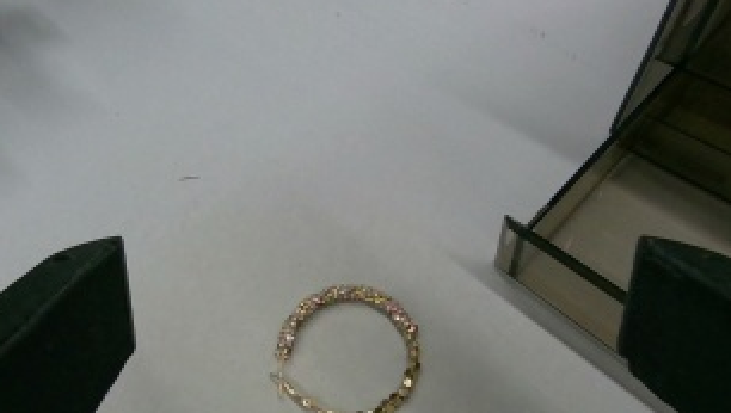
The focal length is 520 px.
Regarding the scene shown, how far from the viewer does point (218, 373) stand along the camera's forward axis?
158 mm

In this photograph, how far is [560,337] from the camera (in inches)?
6.12

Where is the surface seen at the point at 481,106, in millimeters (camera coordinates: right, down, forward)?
(45, -40, 211)

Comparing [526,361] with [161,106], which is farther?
[161,106]

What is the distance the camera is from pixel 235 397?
0.502 feet

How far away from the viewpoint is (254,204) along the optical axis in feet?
0.64

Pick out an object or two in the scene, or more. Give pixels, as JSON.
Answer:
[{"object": "gold beaded hoop", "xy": [347, 354]}]

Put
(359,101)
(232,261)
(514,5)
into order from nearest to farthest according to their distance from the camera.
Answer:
1. (232,261)
2. (359,101)
3. (514,5)

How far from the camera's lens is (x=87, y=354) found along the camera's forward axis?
7.2 centimetres

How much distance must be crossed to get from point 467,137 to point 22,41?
0.25 metres

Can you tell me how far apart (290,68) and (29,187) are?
0.409 feet

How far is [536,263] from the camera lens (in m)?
0.15

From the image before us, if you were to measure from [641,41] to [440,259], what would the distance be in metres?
0.13

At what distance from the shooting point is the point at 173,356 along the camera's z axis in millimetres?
162

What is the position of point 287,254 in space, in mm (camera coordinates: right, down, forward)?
(-28, 17, 180)

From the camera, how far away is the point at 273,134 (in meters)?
0.21

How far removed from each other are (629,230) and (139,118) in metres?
0.20
